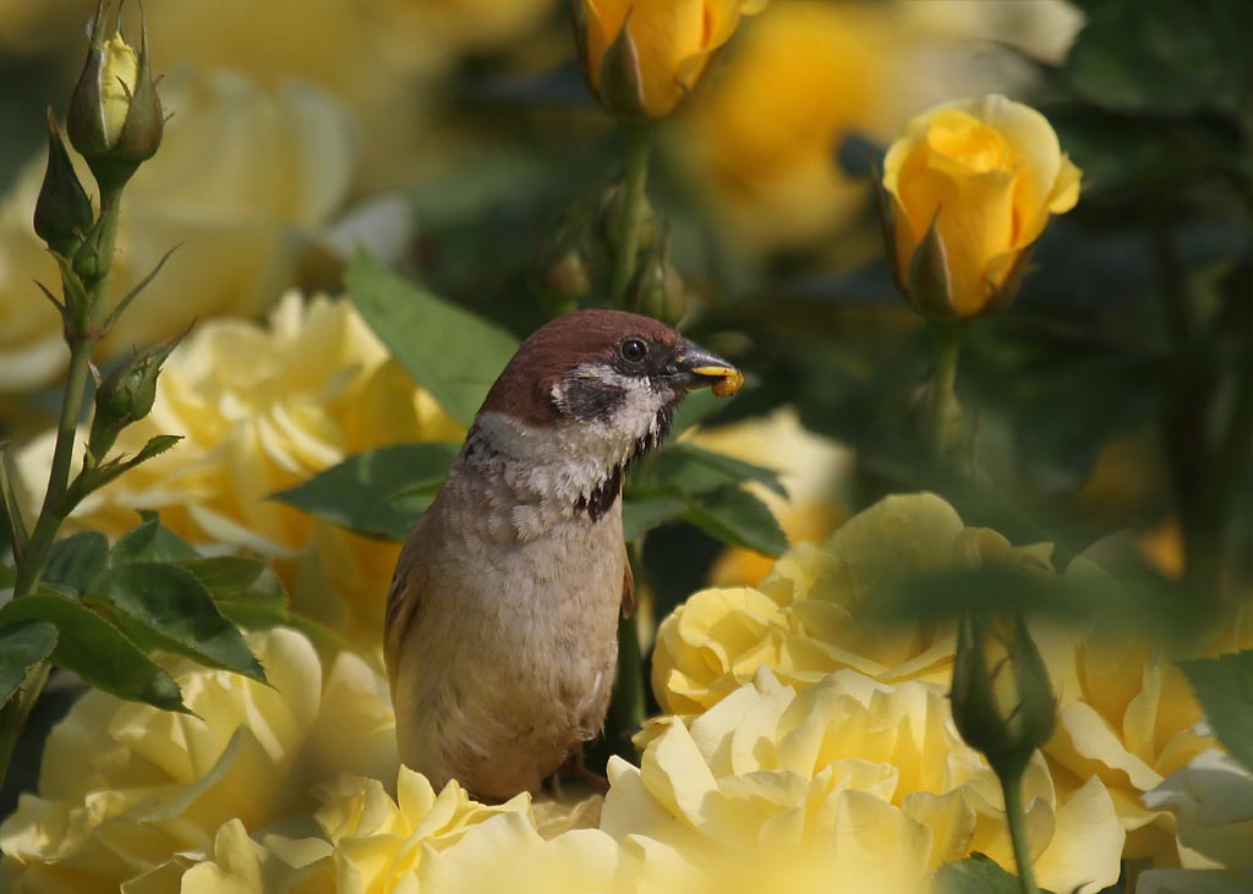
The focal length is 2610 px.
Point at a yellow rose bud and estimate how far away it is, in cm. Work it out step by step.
Pixel: (972, 203)
Edge pixels: (929, 316), (1011, 103)
Apparent size = √((1011 - 929)² + (316 - 103)²) = 228 px
Real size ≈ 3.3 cm
Depth = focal length · real size / apparent size = 2610 · 3.3 / 228 = 37.8 cm
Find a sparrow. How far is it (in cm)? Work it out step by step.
Pixel: (534, 554)
Edge pixels: (439, 786), (624, 313)
Apparent size = √((624 - 439)² + (786 - 313)²) = 508 px
Real size ≈ 8.3 cm
Depth = focal length · real size / apparent size = 2610 · 8.3 / 508 = 42.6 cm
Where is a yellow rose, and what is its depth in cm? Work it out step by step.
Pixel: (849, 789)
Edge pixels: (613, 763), (1120, 827)
Apparent size = √((1120 - 613)² + (827 - 763)²) = 511 px
Real size ≈ 6.6 cm
Depth = focal length · real size / apparent size = 2610 · 6.6 / 511 = 33.7 cm
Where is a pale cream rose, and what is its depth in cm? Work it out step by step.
Pixel: (268, 451)
Edge pixels: (20, 473), (460, 432)
Apparent size = √((460 - 20)² + (473 - 432)²) = 442 px
Real size ≈ 7.4 cm
Depth = focal length · real size / apparent size = 2610 · 7.4 / 442 = 43.7 cm
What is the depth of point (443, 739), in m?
0.42
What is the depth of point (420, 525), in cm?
42.4
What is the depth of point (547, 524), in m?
0.44
